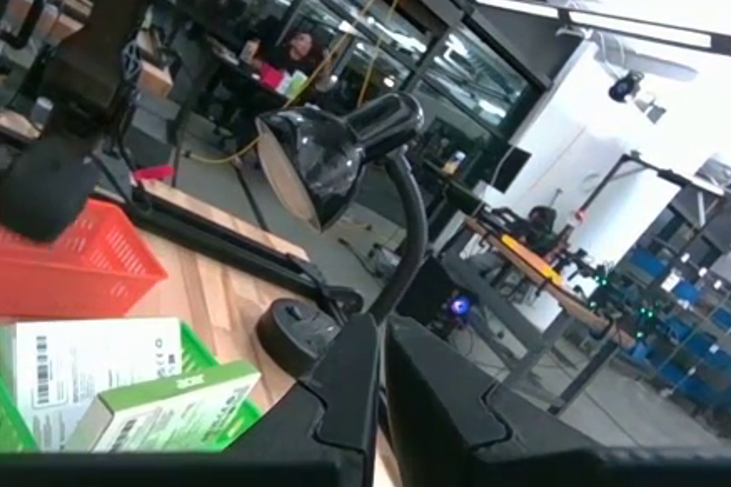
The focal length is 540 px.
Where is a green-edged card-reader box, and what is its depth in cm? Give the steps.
Location: (169, 412)
Endpoints: (68, 438), (243, 400)
Apparent size = sqrt((243 - 68)**2 + (438 - 400)**2) = 179 px
True size ~ 10.5 cm
Depth = focal length * true size / apparent size = 540 * 10.5 / 179 = 31.7 cm
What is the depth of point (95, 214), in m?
0.50
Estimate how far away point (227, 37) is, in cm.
365.4
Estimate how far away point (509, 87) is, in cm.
454.9
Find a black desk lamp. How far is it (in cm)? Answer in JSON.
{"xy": [317, 145], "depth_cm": 51.5}
